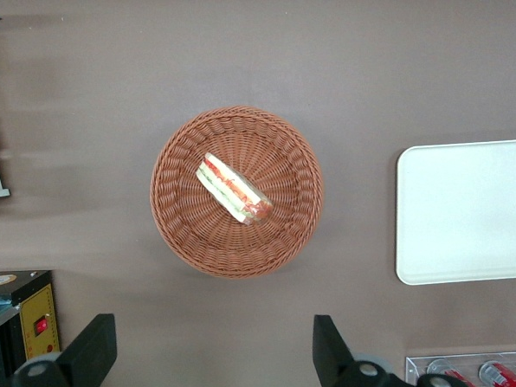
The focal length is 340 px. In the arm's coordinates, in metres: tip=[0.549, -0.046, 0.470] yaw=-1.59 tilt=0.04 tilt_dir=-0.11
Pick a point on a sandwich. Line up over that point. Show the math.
Sandwich: at (232, 190)
Spot straight below the gripper: (232, 217)
Offset right in the image ≈ 0.000 m
Offset up in the image ≈ 0.040 m
Image right, in the arm's axes = (cos(yaw), sin(yaw)) = (cos(-1.59), sin(-1.59)) = (-0.019, -1.000)
Image up, in the arm's axes = (-sin(yaw), cos(yaw)) = (1.000, -0.019)
Move = offset right * image right + offset up * image up = 0.000 * (-0.019, -1.000) + 0.040 * (1.000, -0.019) = (0.040, -0.001) m
New position = tip + move = (0.549, -0.046) + (0.040, -0.001) = (0.589, -0.047) m
Length of the move = sqrt(0.040^2 + (-0.001)^2) = 0.040 m
Lined up before moving (within 0.02 m)? 0.040 >= 0.02, so no
